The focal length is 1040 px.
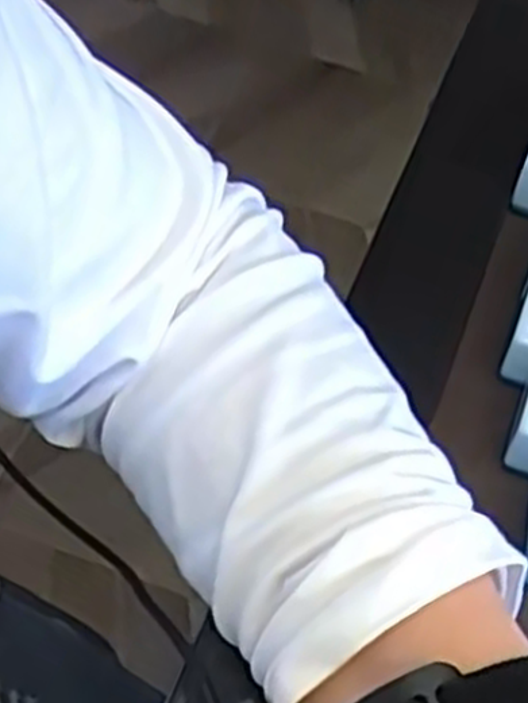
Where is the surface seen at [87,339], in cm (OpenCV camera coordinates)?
(-4.8, -0.3, 29.0)

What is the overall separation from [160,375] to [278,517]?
60 millimetres

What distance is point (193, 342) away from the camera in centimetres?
30.8

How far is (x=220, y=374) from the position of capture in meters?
0.298

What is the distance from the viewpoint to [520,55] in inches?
19.47

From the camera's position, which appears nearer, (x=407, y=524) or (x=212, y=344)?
(x=407, y=524)

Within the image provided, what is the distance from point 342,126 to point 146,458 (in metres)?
1.374

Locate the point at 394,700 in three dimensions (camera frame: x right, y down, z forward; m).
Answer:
(0.031, 0.082, 0.236)

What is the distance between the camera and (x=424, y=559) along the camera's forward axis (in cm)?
25.9

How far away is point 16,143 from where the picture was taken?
0.837 ft

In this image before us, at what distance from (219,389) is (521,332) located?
134mm

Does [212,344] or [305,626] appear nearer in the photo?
[305,626]

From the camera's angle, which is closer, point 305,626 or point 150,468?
point 305,626

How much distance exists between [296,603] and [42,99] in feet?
0.460

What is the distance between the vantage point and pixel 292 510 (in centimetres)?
27.6

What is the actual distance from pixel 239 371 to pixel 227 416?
13 mm

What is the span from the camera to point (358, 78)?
1.589 metres

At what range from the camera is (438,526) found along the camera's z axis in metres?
0.267

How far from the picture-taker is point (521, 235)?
1.484ft

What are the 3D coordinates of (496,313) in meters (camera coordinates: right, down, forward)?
(0.107, -0.017, 0.480)

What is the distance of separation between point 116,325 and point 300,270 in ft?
0.204
